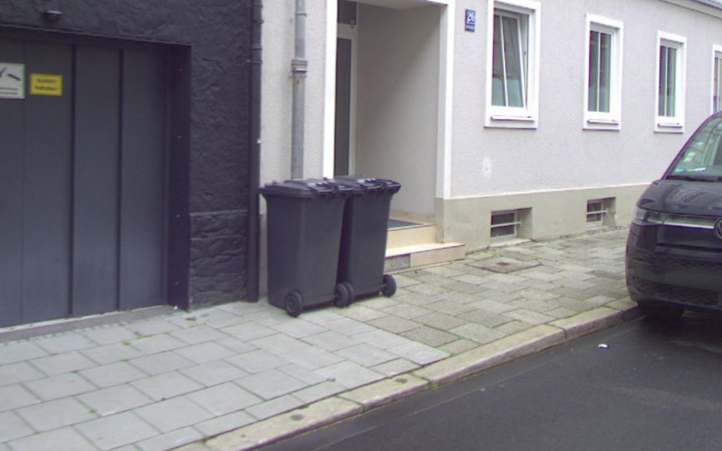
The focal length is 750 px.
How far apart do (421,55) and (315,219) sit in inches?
137

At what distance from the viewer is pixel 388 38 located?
913 centimetres

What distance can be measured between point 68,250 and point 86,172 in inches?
24.0

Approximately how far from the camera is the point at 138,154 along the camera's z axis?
604 centimetres

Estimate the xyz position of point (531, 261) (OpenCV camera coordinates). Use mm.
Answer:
(1840, 363, 8555)

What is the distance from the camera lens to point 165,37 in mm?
5833

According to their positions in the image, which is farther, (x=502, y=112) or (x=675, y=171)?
(x=502, y=112)

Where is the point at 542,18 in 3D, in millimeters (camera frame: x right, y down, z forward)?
(2347, -2597, 9791)

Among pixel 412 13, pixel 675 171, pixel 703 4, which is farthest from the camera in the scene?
pixel 703 4

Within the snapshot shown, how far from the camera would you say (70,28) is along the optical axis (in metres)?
5.17

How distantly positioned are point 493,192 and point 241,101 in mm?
4011

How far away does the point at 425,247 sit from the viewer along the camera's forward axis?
832 cm

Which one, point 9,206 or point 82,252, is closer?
point 9,206

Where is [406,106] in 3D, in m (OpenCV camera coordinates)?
(0.54, -1.39, 9.02)

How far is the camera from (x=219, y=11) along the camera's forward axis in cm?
610

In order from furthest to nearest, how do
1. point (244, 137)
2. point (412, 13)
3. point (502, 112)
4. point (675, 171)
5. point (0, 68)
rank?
point (502, 112) > point (412, 13) > point (675, 171) > point (244, 137) > point (0, 68)

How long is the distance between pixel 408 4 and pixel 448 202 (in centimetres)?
231

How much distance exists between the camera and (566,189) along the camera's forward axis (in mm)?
10569

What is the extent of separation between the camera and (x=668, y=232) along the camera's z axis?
20.6ft

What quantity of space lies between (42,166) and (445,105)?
4701mm

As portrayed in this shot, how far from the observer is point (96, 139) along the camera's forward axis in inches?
228

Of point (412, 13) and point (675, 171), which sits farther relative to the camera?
point (412, 13)

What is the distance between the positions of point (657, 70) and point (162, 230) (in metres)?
9.18
